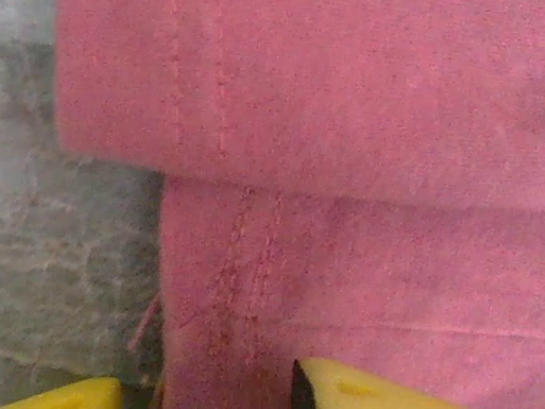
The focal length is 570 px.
**Question:** need distance the spot at pixel (113,85) to the spot at pixel (323,109)
A. 3.2 cm
B. 1.7 cm
C. 11.9 cm
D. 6.2 cm
**Answer:** A

**Question:** What's the range from the camera to the spot at pixel (55,26)?
A. 4.3 cm
B. 15.0 cm
C. 8.0 cm
**Answer:** C

**Question:** Is the spot at pixel (470,398) farther from the camera than the spot at pixel (323,109)?
A. Yes
B. No
**Answer:** A

**Question:** Kindly provide the distance between the spot at pixel (90,292) and the spot at pixel (55,26).
A. 1.9 cm
B. 6.4 cm
C. 4.3 cm
D. 2.8 cm
**Answer:** C

**Question:** How much is the distance from the spot at pixel (304,29) to the spot at pixel (470,398)?
A. 7.5 cm
B. 12.9 cm
**Answer:** A

**Question:** Give me the range from the camera to the spot at pixel (90,292).
A. 9.2 cm
B. 5.1 cm
**Answer:** A

